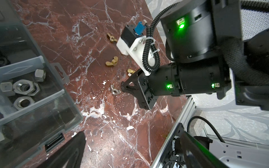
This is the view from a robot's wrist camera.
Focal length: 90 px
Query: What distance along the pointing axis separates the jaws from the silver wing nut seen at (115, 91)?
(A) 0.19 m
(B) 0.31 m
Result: A
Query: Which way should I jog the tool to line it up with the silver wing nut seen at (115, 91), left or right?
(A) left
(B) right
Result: A
